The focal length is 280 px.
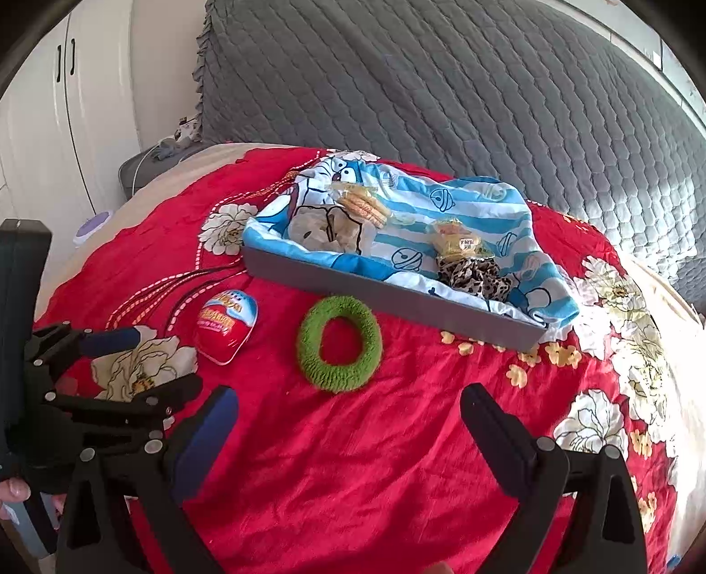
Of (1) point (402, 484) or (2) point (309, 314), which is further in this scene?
(2) point (309, 314)

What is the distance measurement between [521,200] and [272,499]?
1.393 feet

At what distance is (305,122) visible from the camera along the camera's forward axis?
576mm

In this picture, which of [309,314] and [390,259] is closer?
[309,314]

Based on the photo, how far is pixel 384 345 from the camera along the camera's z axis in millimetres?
218

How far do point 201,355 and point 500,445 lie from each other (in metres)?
0.228

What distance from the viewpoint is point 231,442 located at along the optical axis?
0.515ft

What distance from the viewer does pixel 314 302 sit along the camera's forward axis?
252 mm

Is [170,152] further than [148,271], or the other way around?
[170,152]

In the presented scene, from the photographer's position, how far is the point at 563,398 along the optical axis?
16.8cm

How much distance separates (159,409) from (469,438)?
7.81 inches

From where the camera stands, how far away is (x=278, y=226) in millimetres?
299

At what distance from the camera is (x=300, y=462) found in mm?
147

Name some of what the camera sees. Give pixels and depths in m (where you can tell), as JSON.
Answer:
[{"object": "grey quilted headboard", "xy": [443, 85], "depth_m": 0.449}, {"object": "leopard-print scrunchie", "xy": [472, 274], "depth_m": 0.233}, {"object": "red egg-shaped toy pack", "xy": [226, 326], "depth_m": 0.194}, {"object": "green fuzzy hair ring", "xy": [339, 343]}, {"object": "grey tray", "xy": [398, 295], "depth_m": 0.226}]

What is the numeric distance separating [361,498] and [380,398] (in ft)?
0.238

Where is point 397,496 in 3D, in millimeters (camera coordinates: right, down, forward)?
(29, 132, 135)

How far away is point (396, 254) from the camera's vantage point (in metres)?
0.301

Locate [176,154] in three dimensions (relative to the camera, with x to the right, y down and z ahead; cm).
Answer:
(-59.9, -46.9, 71.6)
